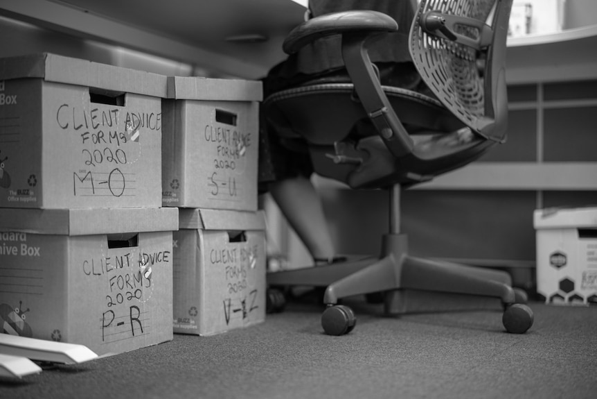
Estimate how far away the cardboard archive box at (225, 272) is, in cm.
138.6
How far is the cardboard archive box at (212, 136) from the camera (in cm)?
139.4
